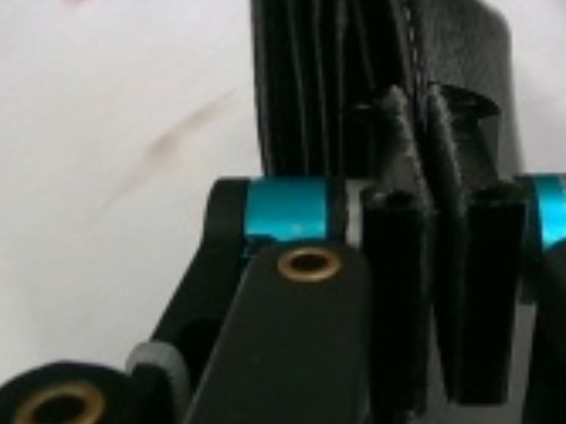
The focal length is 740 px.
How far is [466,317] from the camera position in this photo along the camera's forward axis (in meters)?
0.089

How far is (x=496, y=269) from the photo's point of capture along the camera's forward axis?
0.284 feet

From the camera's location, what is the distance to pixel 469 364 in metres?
0.091

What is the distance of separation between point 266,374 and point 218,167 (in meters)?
0.195

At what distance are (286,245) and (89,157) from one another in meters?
0.206

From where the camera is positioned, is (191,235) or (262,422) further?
(191,235)

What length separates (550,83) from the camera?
0.752 ft

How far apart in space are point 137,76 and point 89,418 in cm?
23.6

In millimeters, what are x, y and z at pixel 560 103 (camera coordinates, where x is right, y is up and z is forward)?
(88, 34, 225)

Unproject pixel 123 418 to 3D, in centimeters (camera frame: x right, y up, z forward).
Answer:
(-1.3, -1.7, 6.2)

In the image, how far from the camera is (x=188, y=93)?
0.897 feet

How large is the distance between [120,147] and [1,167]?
0.048 meters

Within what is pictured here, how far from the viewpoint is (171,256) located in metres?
0.244

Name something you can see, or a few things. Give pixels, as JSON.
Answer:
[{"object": "wallet", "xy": [384, 39]}]

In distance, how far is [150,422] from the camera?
0.065 meters

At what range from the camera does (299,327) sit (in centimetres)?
6.8
